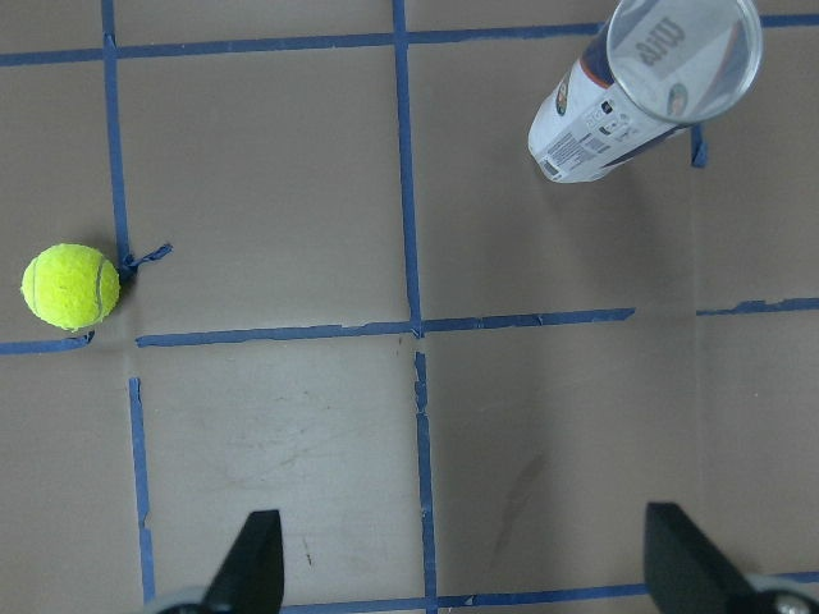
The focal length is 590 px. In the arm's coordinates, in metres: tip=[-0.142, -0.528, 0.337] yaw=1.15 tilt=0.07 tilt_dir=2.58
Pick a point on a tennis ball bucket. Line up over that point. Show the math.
Tennis ball bucket: at (653, 51)
Spot straight below the gripper: (424, 362)
Error right in the image ~ 0.118 m
Error up in the image ~ 0.187 m
Image right, in the arm's axes = (cos(yaw), sin(yaw)) = (cos(1.15), sin(1.15)) = (0.408, 0.913)
Image up, in the arm's axes = (-sin(yaw), cos(yaw)) = (-0.913, 0.408)
Move = error right * image right + error up * image up = 0.118 * (0.408, 0.913) + 0.187 * (-0.913, 0.408) = (-0.123, 0.184) m
Goal = tip + move = (-0.142, -0.528) + (-0.123, 0.184) = (-0.265, -0.344) m
Length of the move = sqrt((-0.123)**2 + 0.184**2) = 0.221 m
Lined up already (within 0.02 m)? 0.221 >= 0.02, so no
